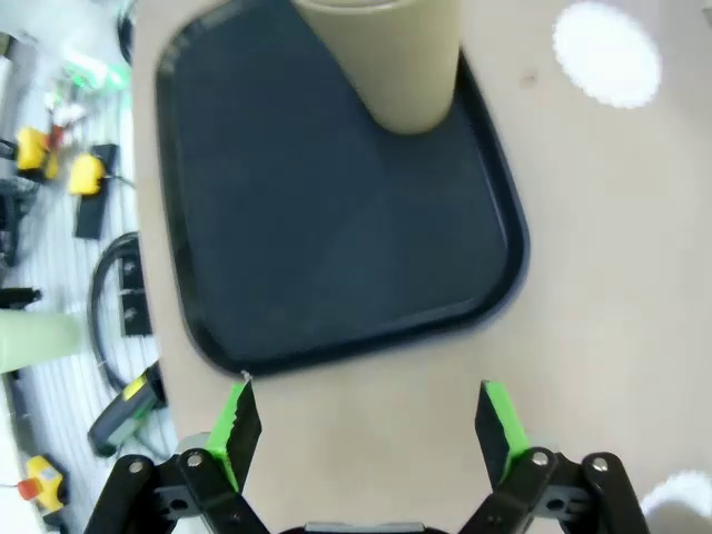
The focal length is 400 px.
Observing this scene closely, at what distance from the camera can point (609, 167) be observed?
0.248 m

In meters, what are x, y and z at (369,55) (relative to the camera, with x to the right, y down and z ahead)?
(0.005, -0.102, 0.163)

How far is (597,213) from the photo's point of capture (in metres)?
0.250

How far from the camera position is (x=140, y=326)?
0.484m

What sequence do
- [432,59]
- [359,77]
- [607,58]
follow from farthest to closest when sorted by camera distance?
[607,58]
[359,77]
[432,59]

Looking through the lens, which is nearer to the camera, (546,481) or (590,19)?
(546,481)

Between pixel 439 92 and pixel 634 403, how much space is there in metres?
0.256

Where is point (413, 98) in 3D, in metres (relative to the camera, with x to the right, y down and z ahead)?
(0.031, -0.106, 0.217)

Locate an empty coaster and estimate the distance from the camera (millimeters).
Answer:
[609,52], 245 millimeters

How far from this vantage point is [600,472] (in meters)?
0.077

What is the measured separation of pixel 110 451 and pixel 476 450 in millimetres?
495

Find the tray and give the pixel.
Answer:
(324, 223)

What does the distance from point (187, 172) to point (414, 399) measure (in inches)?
10.26

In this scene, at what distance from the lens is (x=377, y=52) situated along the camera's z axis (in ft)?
0.524

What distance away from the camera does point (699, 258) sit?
230 millimetres

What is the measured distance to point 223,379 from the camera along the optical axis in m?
0.306

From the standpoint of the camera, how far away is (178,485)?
3.49 inches

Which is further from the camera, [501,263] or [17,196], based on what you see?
[17,196]

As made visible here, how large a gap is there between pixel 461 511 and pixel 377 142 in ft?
0.924
